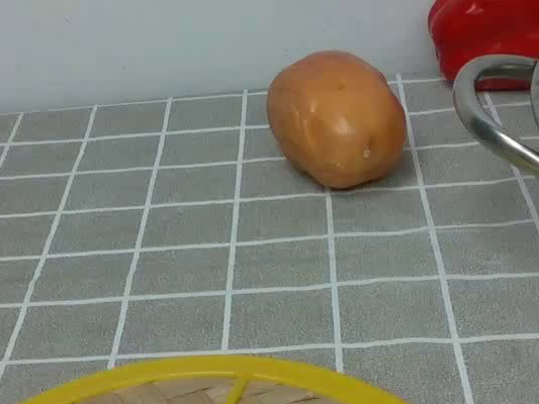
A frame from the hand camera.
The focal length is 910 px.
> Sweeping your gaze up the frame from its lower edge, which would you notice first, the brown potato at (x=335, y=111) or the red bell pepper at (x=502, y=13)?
the brown potato
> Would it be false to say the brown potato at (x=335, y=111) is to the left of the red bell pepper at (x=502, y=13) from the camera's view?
no
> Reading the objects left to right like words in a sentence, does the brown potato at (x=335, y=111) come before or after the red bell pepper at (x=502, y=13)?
before
